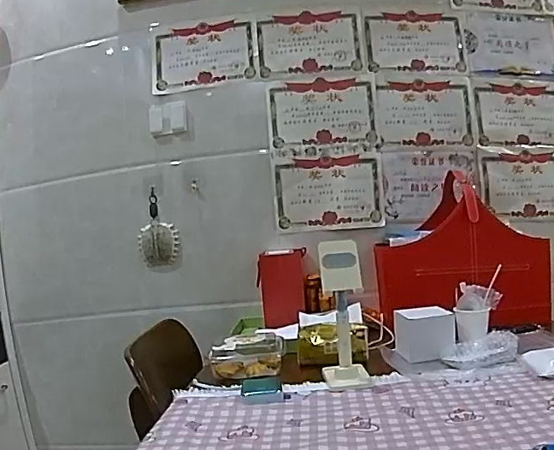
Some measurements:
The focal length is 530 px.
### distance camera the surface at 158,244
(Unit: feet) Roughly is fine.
5

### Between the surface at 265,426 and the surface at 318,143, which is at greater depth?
surface at 318,143

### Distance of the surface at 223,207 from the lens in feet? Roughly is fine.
5

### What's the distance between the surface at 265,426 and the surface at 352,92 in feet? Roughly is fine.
3

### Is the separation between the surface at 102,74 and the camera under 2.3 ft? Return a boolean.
False

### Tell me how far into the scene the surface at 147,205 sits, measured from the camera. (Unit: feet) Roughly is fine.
5

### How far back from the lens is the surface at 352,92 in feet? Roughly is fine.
5

